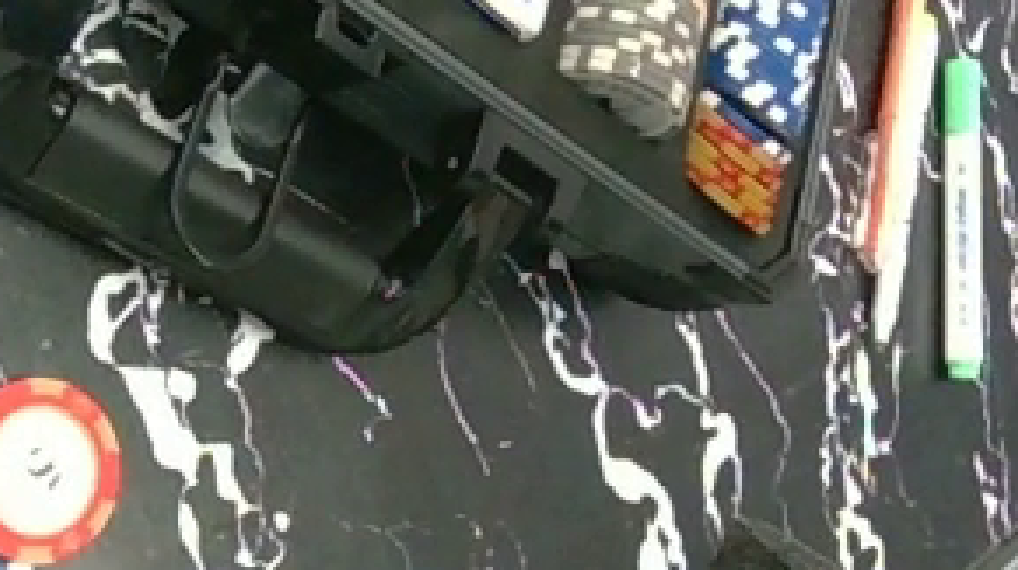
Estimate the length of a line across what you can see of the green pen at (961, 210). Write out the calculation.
Actual size ≈ 12.4 cm
Opposite edges: (959, 57), (964, 379)
Size in the image = √((964 - 959)² + (379 - 57)²) = 322 px
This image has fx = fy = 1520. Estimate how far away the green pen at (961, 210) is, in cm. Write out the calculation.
Distance from the camera = focal length · actual size / size in the image = 1520 · 12.4 / 322 = 58.5 cm
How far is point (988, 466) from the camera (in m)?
0.589
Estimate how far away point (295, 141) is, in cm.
34.1
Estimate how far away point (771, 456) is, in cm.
49.7
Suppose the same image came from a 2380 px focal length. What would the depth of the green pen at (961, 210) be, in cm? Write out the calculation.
Distance from the camera = focal length · actual size / size in the image = 2380 · 12.4 / 322 = 91.7 cm
